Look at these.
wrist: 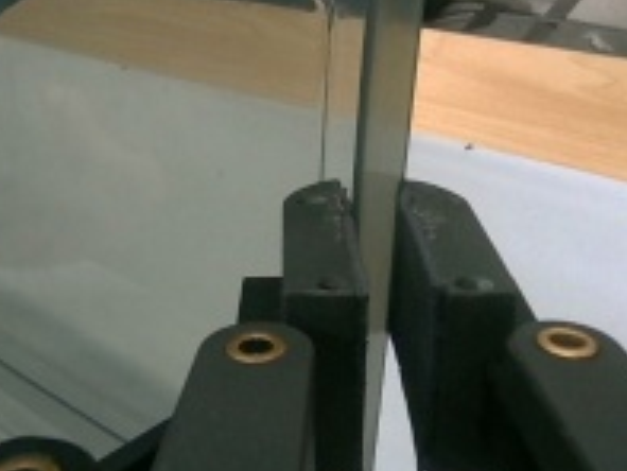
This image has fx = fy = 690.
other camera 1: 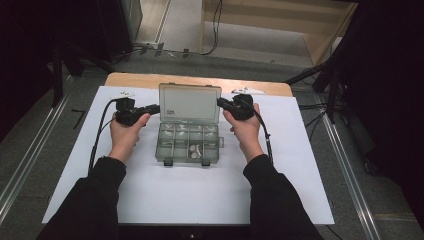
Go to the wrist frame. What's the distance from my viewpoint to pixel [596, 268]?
about 222 mm
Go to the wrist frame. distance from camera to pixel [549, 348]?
about 69 mm
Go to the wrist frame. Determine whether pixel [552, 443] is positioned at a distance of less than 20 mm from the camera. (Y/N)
N
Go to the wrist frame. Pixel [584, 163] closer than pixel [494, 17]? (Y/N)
Y
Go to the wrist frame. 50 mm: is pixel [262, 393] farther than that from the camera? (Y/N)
Y
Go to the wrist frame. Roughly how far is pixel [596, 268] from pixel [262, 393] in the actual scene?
about 186 mm
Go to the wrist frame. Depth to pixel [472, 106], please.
about 326 mm
